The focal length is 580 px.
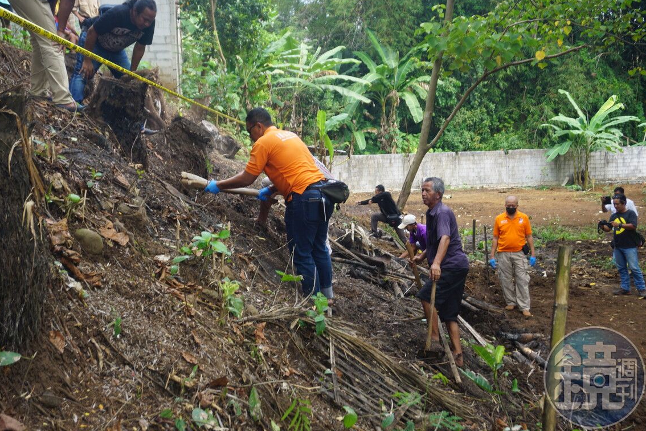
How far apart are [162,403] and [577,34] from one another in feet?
88.1

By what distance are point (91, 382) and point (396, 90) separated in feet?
68.2

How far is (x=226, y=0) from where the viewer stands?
14.9 metres

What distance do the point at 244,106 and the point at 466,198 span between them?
8.99m

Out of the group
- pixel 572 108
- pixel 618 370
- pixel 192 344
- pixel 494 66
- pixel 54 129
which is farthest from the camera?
pixel 572 108

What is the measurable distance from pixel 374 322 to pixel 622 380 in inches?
113

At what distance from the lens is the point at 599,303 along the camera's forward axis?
8.98 meters

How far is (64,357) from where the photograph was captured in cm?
305

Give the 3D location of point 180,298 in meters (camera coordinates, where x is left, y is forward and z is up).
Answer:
(1.02, 4.18, -0.59)

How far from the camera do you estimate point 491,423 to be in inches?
189

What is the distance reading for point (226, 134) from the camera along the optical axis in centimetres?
1248

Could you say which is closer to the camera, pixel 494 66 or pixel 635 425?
pixel 635 425

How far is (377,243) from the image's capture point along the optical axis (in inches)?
425

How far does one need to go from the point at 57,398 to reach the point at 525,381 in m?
4.89

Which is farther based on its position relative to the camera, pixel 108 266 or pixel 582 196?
pixel 582 196

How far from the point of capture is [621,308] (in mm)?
8693

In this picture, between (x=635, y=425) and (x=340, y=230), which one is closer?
(x=635, y=425)

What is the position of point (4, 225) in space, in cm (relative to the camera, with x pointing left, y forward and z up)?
(153, 280, -5)

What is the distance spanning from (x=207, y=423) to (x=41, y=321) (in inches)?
40.1

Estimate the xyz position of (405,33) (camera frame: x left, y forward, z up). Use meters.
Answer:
(-3.58, 25.34, 7.92)

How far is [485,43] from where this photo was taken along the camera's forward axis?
27.9 ft

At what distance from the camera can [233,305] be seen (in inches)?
173

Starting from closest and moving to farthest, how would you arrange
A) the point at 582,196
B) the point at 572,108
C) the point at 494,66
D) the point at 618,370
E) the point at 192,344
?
the point at 192,344, the point at 618,370, the point at 494,66, the point at 582,196, the point at 572,108
